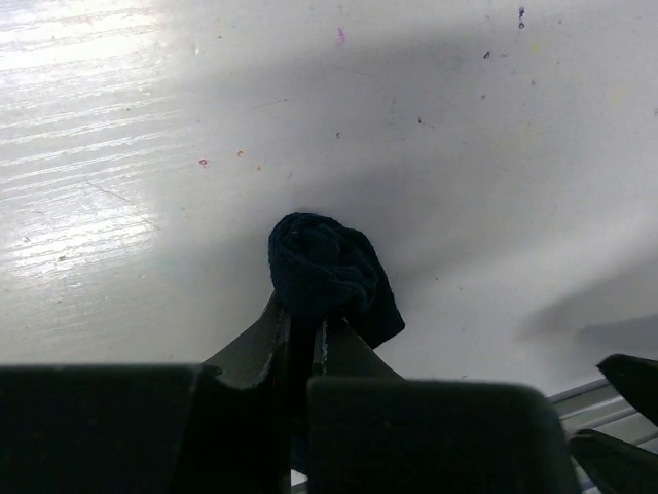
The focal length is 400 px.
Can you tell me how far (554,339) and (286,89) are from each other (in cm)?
17.1

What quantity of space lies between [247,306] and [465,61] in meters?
0.116

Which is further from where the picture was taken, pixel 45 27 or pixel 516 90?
pixel 516 90

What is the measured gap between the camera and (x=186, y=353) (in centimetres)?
15.4

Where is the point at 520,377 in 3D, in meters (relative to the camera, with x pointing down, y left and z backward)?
(0.064, -0.097, -0.201)

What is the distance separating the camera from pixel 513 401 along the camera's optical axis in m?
0.032

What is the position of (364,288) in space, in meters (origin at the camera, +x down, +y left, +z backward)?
(0.013, -0.012, -0.132)

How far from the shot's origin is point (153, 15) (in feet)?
0.366

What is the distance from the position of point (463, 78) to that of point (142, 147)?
108 millimetres

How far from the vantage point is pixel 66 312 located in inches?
5.42

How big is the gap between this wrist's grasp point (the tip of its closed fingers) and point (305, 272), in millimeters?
29

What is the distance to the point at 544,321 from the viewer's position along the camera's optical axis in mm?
189

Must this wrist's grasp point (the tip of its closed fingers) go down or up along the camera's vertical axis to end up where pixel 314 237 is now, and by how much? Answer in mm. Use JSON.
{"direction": "up", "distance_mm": 22}

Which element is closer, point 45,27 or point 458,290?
point 45,27

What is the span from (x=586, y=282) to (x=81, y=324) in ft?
0.697

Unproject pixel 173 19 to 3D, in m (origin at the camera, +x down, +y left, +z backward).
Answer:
(-0.065, 0.044, -0.113)

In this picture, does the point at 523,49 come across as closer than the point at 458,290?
Yes

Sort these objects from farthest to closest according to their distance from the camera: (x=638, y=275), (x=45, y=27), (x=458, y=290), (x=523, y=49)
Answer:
1. (x=638, y=275)
2. (x=458, y=290)
3. (x=523, y=49)
4. (x=45, y=27)

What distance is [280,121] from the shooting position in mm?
130

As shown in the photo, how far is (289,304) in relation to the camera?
0.393ft

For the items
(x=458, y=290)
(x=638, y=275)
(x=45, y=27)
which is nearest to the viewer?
(x=45, y=27)

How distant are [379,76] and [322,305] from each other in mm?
76

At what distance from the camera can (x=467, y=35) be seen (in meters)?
0.132

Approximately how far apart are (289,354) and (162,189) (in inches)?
2.97

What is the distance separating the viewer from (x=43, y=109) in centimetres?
11.4

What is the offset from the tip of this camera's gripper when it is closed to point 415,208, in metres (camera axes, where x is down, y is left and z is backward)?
(-0.033, -0.039, -0.003)

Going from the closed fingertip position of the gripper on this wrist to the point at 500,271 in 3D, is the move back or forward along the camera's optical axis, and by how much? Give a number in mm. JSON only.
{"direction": "forward", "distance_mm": 23}
